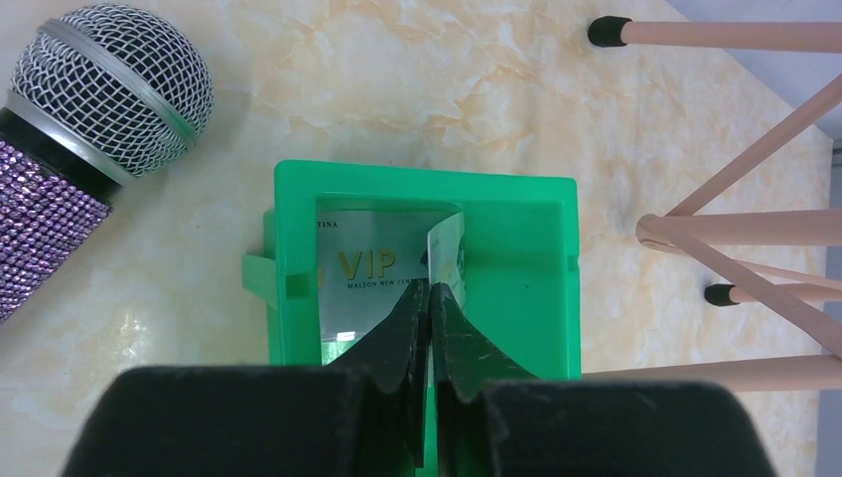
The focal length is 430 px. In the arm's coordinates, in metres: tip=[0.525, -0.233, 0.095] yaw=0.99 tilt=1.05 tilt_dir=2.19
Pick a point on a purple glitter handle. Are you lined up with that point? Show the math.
Purple glitter handle: pixel (42, 211)
Where the gripper would land if it went straight down: (378, 289)
Offset right in the image ≈ -0.109 m
Offset up in the image ≈ 0.024 m
Image right, in the arm's axes = (cos(yaw), sin(yaw)) = (cos(0.99), sin(0.99)) = (0.549, 0.836)
Image up, in the arm's axes = (-sin(yaw), cos(yaw)) = (-0.836, 0.549)
Move = offset right * image right + offset up * image up = -0.109 * (0.549, 0.836) + 0.024 * (-0.836, 0.549) = (-0.080, -0.078) m
Goal = tip + move = (0.525, -0.233) + (-0.080, -0.078) = (0.445, -0.311) m
Distance to move = sqrt((-0.080)^2 + (-0.078)^2) = 0.112 m
Lined up (within 0.02 m)? 0.112 >= 0.02, so no
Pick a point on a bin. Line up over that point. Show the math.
Bin: pixel (516, 249)
Where the gripper would land if it went straight down: (378, 289)
Offset right in the image ≈ 0.056 m
Offset up in the image ≈ 0.017 m
Image right, in the arm's axes = (cos(yaw), sin(yaw)) = (cos(0.99), sin(0.99)) = (0.549, 0.836)
Image up, in the arm's axes = (-sin(yaw), cos(yaw)) = (-0.836, 0.549)
Move = offset right * image right + offset up * image up = 0.056 * (0.549, 0.836) + 0.017 * (-0.836, 0.549) = (0.017, 0.056) m
Goal = tip + move = (0.525, -0.233) + (0.017, 0.056) = (0.542, -0.177) m
Distance to move = sqrt(0.017^2 + 0.056^2) = 0.059 m
Lined up already (within 0.02 m)? 0.059 >= 0.02, so no
